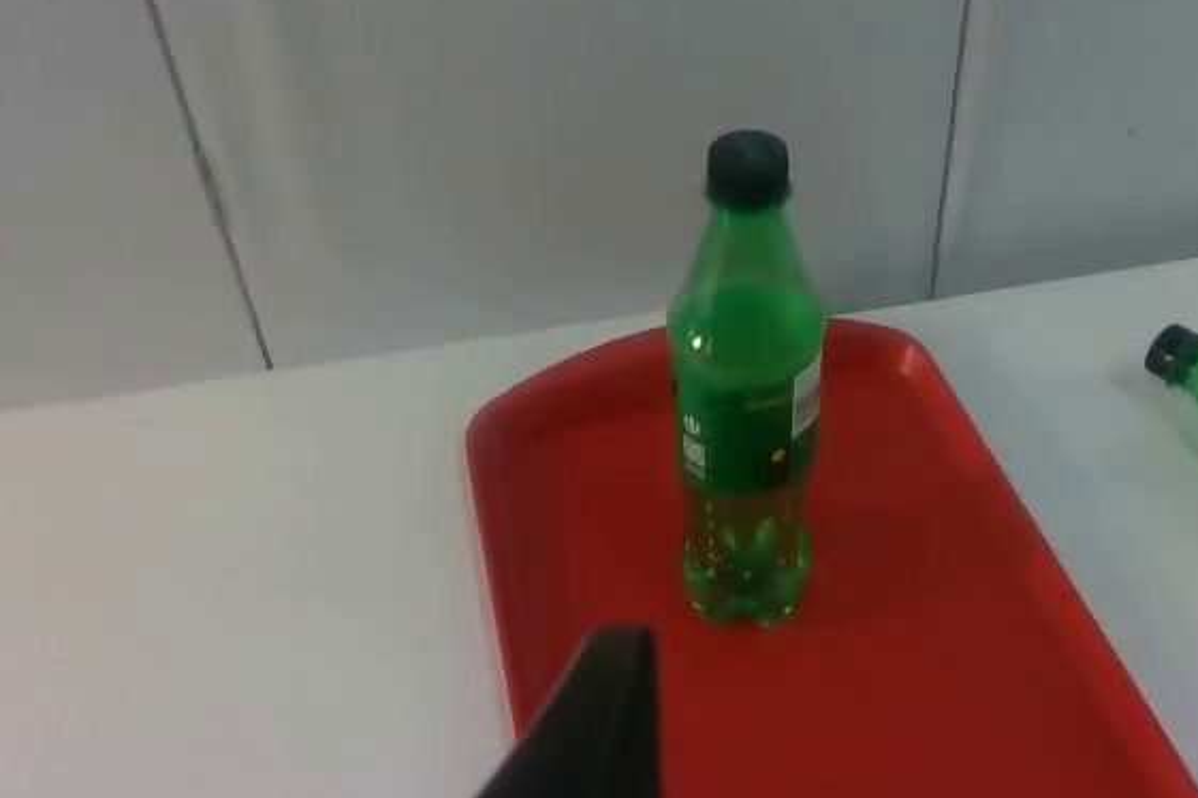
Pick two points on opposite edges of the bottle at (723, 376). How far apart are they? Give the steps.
True size ≈ 5.6 cm
Edge pixels: (673, 376), (818, 376)
Size in pixels = 818 − 673 = 145 px
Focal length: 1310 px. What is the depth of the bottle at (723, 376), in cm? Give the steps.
Depth = focal length × true size / size in pixels = 1310 × 5.6 / 145 = 50.6 cm
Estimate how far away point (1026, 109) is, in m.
0.730
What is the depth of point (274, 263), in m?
0.684
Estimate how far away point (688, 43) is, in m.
0.653
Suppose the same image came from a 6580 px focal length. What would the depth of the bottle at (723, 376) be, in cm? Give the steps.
Depth = focal length × true size / size in pixels = 6580 × 5.6 / 145 = 254.1 cm
